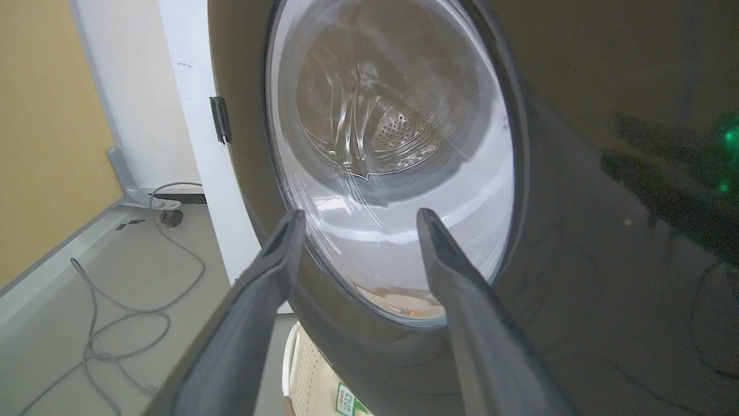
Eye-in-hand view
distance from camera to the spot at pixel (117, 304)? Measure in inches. 26.8 inches.
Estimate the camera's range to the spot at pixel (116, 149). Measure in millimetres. It's roughly 904 millimetres from the lens.
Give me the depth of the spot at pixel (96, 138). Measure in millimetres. 840 millimetres.
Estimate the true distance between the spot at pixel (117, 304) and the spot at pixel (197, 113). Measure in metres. About 0.607 metres.
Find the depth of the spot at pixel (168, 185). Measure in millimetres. I'd say 1031 millimetres.
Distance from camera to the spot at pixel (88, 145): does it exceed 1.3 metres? No
